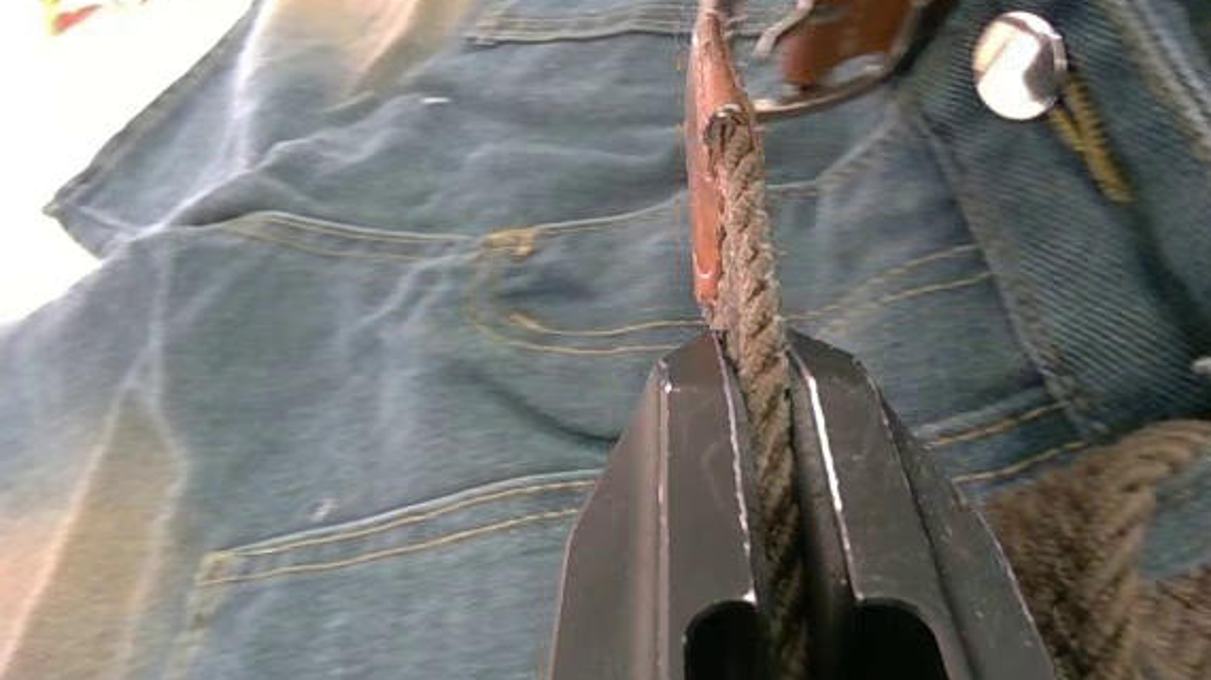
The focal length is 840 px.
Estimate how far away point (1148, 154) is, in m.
0.11
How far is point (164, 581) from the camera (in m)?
0.21
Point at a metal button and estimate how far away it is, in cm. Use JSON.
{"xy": [1016, 54], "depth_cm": 12.8}
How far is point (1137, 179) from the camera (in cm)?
11.2
